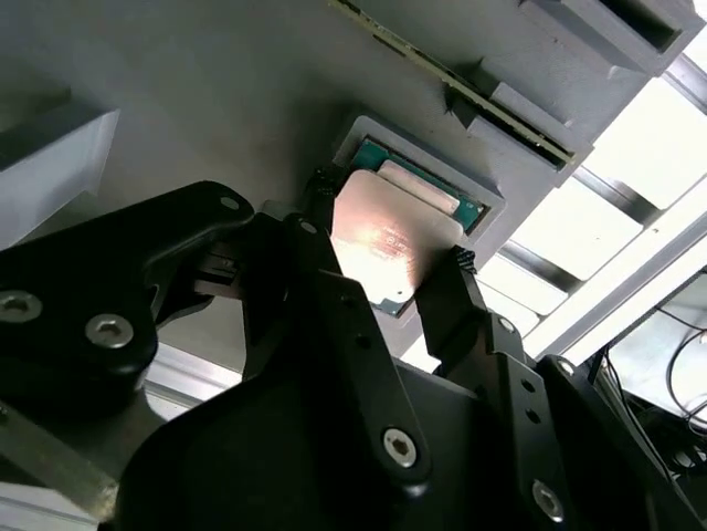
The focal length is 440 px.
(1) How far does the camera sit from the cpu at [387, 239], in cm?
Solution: 14.4 cm from the camera.
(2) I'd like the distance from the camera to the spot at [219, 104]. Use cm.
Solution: It's about 14.0 cm away.
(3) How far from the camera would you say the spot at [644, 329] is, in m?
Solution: I'd say 1.137 m.
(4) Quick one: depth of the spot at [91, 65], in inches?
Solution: 5.3 in, roughly.
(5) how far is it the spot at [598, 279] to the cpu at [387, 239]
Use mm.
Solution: About 104 mm apart.
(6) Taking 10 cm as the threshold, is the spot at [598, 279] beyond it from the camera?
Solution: Yes
